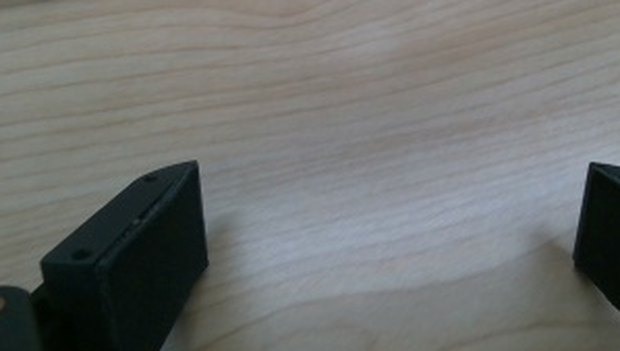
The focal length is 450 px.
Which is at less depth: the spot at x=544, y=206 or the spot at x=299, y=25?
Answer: The spot at x=544, y=206.
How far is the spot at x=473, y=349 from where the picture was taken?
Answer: ~9.2 centimetres.
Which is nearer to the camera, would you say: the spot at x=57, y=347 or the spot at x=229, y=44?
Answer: The spot at x=57, y=347.
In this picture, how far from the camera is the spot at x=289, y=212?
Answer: ~11.0 centimetres.
